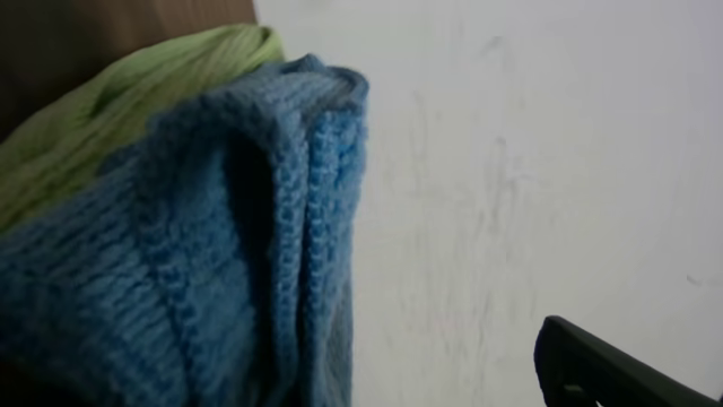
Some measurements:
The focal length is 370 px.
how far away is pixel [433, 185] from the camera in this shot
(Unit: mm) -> 282
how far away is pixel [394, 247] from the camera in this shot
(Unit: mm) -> 314
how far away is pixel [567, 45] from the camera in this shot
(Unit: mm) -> 225
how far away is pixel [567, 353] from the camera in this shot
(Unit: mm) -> 81
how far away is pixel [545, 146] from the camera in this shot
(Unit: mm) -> 259
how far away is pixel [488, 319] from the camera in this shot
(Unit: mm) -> 354
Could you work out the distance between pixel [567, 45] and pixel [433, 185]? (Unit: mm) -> 125
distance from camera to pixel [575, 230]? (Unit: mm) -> 293
